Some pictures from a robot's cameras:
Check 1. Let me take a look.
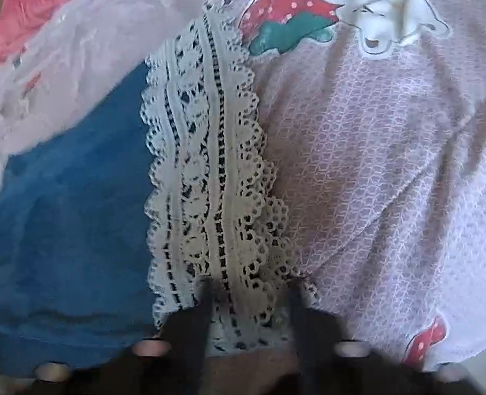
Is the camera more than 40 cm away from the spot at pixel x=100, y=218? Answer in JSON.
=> {"answer": false}
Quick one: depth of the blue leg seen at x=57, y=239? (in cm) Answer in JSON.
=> {"answer_cm": 21.0}
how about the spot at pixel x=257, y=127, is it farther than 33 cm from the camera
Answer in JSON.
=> {"answer": false}
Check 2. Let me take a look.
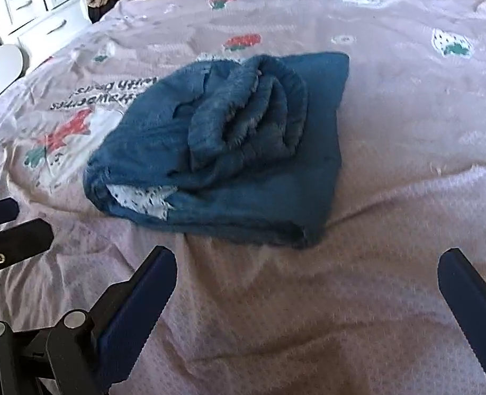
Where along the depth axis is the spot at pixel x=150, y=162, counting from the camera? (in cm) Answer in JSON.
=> {"answer_cm": 20.7}
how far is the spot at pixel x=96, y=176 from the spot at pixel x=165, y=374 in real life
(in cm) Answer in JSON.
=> {"answer_cm": 14.1}
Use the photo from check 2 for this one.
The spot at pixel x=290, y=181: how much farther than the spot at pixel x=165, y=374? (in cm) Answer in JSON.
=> {"answer_cm": 5.1}
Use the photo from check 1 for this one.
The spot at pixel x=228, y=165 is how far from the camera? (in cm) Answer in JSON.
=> {"answer_cm": 15.6}
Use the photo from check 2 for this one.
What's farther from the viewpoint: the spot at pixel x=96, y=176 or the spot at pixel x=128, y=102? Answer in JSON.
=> {"answer": "spot at pixel x=128, y=102"}
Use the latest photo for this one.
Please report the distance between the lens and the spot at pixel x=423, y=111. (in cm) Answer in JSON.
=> {"answer_cm": 25.0}
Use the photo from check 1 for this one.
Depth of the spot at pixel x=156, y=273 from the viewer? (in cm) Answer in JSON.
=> {"answer_cm": 15.4}
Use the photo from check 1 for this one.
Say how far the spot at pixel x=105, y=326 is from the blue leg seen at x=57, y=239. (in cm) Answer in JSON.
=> {"answer_cm": 8.5}
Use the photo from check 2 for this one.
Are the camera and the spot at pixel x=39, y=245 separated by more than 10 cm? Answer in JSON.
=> {"answer": true}
